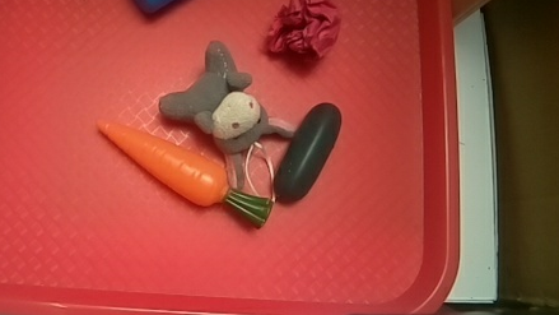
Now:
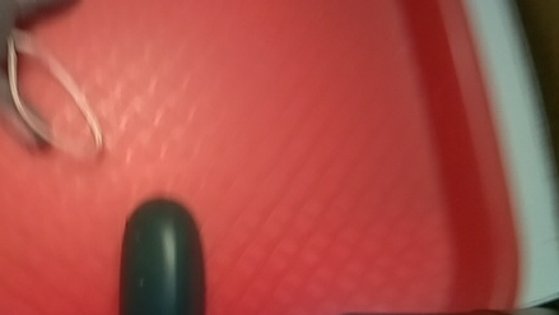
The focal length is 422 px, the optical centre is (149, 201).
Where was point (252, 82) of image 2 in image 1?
[338, 147]
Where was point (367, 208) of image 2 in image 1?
[386, 221]
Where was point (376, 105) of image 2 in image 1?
[401, 169]
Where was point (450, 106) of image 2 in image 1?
[440, 177]
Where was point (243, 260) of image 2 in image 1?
[317, 233]
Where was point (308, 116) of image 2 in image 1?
[364, 169]
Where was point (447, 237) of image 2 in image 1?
[428, 246]
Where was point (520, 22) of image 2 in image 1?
[501, 137]
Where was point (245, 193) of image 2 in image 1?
[324, 200]
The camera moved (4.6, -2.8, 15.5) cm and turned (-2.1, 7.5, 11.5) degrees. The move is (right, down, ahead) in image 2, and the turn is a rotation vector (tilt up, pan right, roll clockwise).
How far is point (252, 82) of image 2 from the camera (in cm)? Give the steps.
Match in image 1: (338, 147)
Lens distortion: small
Corrected for the turn = (338, 147) rotated by (2.1, -7.5, -11.5) degrees = (261, 104)
Shift in y = 104 − 82 = 22 px
Pixels from centre = 104 − 201 = -97 px
Depth = (focal length × move down − pixels from centre × move ahead) ÷ shift = (422 × (-2.8) − (-97) × 15.5) ÷ 22 = (-1181.6 − (-1503.5)) ÷ 22 = 321.9 ÷ 22 = 14.6 cm
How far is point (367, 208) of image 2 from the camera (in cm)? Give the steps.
Match in image 1: (386, 221)
Lens distortion: too large to triangulate
Estimated depth ≈ 14.7 cm
